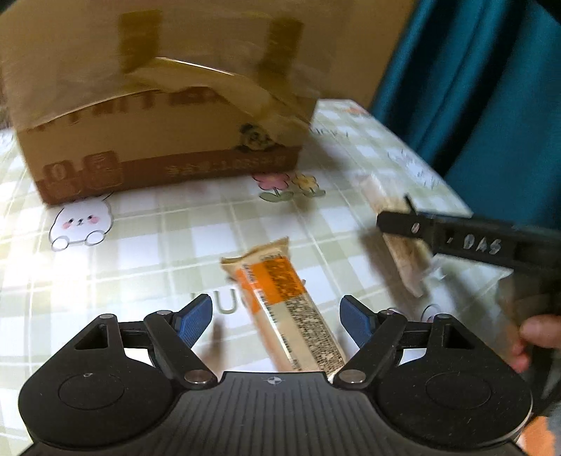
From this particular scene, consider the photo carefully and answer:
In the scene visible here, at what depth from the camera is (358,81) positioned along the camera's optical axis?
1.857ft

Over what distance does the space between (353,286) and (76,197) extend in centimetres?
28.1

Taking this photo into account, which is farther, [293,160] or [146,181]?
[293,160]

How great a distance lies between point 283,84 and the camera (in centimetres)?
20.6

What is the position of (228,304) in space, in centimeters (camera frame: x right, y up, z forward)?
(-3.6, -5.2, 19.3)

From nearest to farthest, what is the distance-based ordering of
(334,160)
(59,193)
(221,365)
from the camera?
(221,365), (59,193), (334,160)

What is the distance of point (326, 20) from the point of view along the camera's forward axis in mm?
165

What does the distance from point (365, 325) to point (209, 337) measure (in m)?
0.113

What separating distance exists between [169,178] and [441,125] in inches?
22.55

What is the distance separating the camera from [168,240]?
21.6 cm

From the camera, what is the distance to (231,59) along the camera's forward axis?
170 millimetres

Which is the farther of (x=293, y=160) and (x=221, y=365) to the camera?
(x=293, y=160)

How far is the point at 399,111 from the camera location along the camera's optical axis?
0.568m

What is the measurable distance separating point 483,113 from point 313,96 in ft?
1.390

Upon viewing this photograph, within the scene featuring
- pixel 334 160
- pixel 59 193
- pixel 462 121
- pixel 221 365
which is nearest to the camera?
pixel 221 365

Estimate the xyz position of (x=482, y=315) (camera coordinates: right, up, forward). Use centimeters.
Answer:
(25.6, -9.9, 24.0)

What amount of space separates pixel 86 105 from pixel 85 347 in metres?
0.176

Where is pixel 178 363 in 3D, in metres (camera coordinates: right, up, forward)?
(-0.028, -0.036, 0.065)

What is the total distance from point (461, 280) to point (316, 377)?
0.307 m

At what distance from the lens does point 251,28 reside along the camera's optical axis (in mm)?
154

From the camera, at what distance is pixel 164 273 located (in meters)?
0.195

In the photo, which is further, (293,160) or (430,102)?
(430,102)

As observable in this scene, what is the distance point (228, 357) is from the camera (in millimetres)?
166
